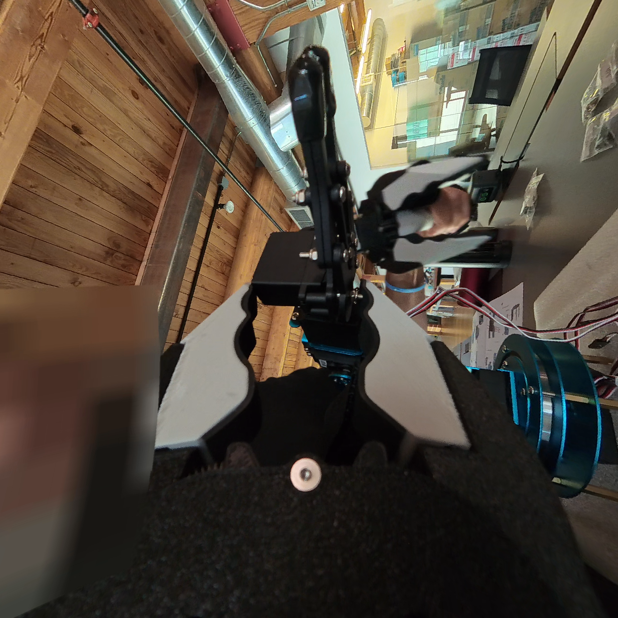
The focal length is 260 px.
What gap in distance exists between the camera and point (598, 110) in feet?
0.906

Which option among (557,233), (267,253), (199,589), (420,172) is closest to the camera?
(199,589)

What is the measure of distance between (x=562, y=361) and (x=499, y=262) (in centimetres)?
41.0

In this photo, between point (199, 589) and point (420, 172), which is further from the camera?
point (420, 172)

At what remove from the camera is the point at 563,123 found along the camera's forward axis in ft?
1.159

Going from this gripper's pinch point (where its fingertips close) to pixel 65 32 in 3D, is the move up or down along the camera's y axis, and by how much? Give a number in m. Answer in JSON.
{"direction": "up", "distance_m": 1.493}

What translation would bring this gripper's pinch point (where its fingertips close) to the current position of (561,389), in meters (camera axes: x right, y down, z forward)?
(0.168, 0.069, 0.020)

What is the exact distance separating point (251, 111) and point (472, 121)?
3.778 m

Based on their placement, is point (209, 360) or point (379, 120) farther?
point (379, 120)

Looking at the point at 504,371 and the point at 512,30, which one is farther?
the point at 512,30

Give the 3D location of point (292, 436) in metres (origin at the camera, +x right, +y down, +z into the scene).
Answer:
(-0.020, 0.161, 0.326)

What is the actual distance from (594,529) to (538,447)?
0.146 meters

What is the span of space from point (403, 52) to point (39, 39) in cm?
400.0

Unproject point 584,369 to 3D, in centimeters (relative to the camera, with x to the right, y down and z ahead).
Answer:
(18.9, 4.1, 17.8)

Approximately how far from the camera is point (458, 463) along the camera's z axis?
57mm

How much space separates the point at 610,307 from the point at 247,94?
2911 millimetres

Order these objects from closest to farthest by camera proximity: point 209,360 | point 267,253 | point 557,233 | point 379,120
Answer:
1. point 209,360
2. point 267,253
3. point 557,233
4. point 379,120

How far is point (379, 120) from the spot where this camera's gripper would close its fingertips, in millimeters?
5486

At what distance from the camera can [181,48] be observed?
2367 mm

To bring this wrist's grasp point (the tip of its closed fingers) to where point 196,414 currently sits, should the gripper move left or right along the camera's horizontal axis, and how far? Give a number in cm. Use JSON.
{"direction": "left", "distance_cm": 2.8}

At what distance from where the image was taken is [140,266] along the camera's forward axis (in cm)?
224.9

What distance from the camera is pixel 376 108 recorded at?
13.950ft

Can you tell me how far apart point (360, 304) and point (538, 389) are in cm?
15.6

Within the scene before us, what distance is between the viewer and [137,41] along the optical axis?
202.8 cm

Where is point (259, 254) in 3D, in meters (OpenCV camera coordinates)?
(-0.617, -0.682, 3.261)

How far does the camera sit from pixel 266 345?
4178 millimetres

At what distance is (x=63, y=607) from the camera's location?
3.7 cm
